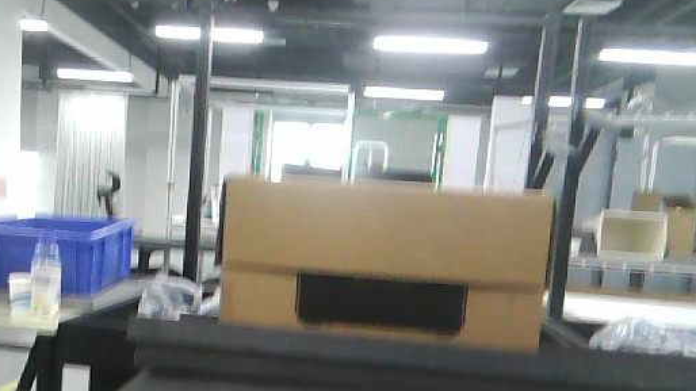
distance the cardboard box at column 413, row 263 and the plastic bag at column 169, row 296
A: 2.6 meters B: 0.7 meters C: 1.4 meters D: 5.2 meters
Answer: B
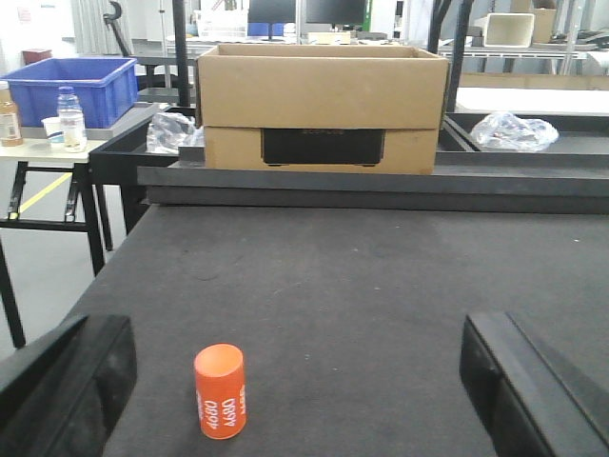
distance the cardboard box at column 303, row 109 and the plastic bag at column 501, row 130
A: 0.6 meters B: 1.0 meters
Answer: B
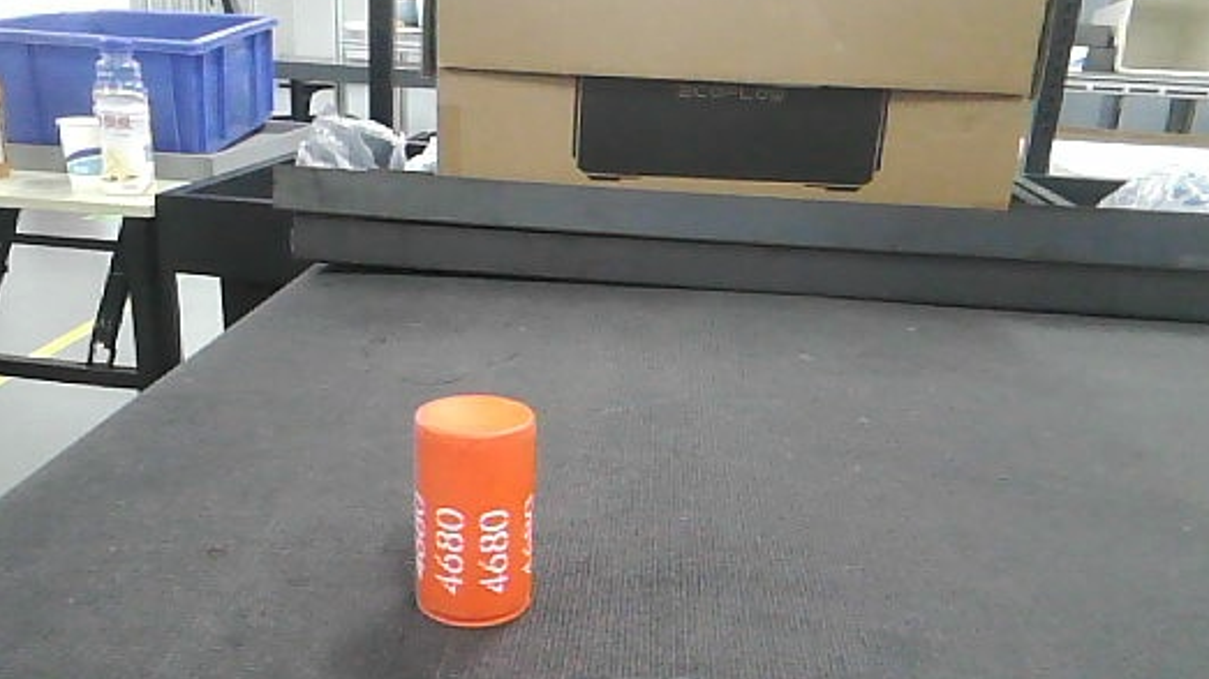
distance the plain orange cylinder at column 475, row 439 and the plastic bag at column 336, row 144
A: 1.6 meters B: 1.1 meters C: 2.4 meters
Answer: B
